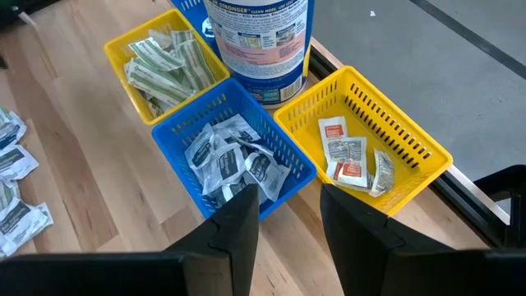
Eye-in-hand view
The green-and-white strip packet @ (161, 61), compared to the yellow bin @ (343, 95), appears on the left side in the image.
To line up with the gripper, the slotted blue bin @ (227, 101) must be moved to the right in this image.
